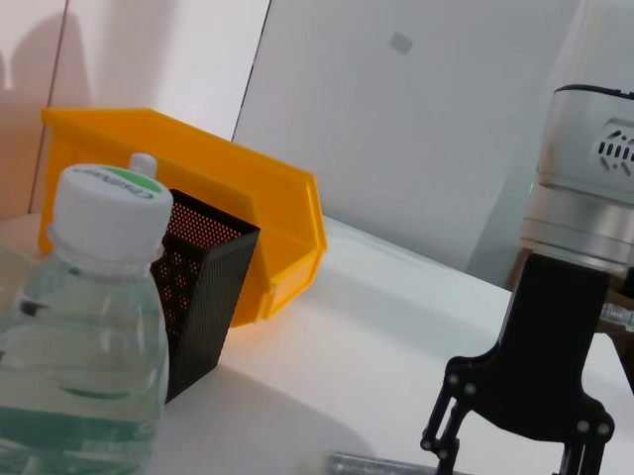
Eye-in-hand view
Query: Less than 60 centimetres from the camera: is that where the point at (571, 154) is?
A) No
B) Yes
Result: B)
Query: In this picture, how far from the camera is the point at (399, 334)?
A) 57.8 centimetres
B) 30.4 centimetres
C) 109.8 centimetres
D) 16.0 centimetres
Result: A)
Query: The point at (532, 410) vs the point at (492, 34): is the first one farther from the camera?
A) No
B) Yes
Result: A)
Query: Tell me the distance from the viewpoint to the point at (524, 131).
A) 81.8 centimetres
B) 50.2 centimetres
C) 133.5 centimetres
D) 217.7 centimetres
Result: A)
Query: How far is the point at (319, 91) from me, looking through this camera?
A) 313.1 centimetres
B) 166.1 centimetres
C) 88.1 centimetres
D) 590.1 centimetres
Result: C)
